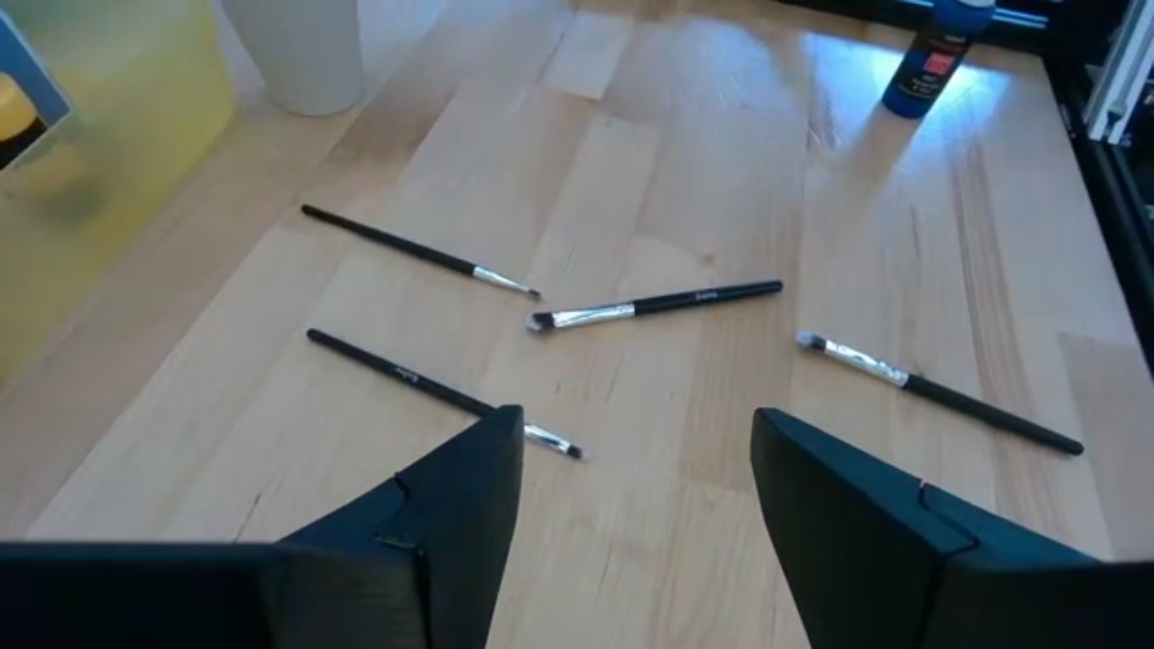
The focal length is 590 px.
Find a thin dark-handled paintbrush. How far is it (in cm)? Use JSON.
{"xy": [462, 267], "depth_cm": 30.2}
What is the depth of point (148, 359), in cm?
26.1
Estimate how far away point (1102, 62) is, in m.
0.451
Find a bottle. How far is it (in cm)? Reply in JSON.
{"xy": [940, 45], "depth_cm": 37.1}
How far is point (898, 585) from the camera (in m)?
0.064
